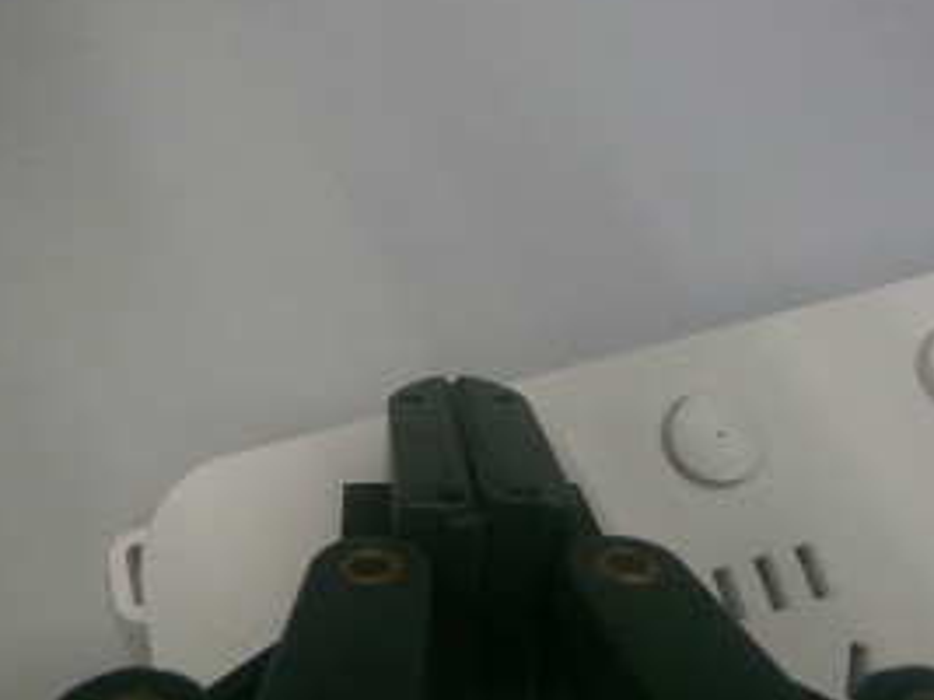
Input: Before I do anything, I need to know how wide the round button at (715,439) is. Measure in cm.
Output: 1.4 cm
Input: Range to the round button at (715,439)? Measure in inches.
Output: 4.5 in
